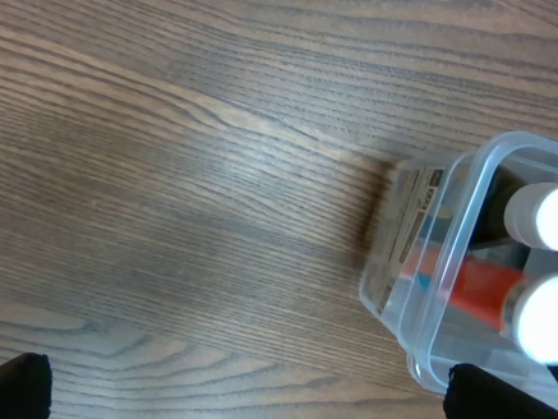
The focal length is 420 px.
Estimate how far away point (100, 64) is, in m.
0.247
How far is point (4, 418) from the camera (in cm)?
7.8
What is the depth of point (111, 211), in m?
0.262
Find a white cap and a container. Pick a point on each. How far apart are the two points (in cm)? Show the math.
White cap: pixel (549, 216), depth ≈ 17.7 cm
Container: pixel (430, 210), depth ≈ 21.7 cm
Difference across the image ≈ 3.4 cm
Depth difference = 21.7 - 17.7 = 4.0 cm
Straight-line distance = √(difference across the image² + depth difference²) = √(3.4² + 4.0²) = 5.2 cm
